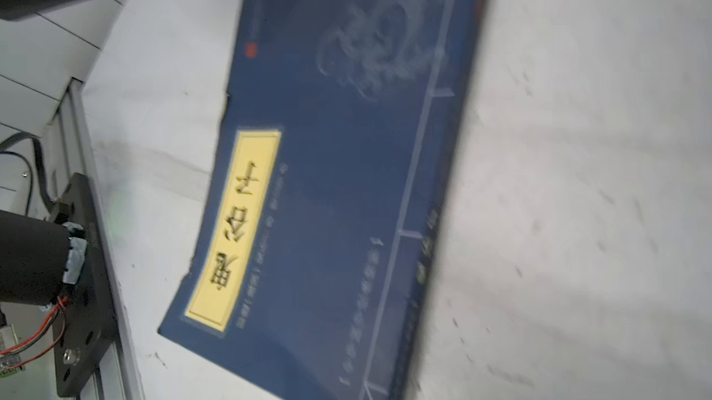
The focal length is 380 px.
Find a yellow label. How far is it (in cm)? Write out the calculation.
Position in the image: (217, 290)
Opposite edges: (207, 325), (262, 131)
Apparent size = √((262 - 207)² + (325 - 131)²) = 202 px
Physical size ≈ 9.1 cm
Distance from the camera = focal length × physical size / apparent size = 380 × 9.1 / 202 = 17.1 cm
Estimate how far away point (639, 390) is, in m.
0.093
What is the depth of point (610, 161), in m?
0.107
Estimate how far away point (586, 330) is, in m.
0.102
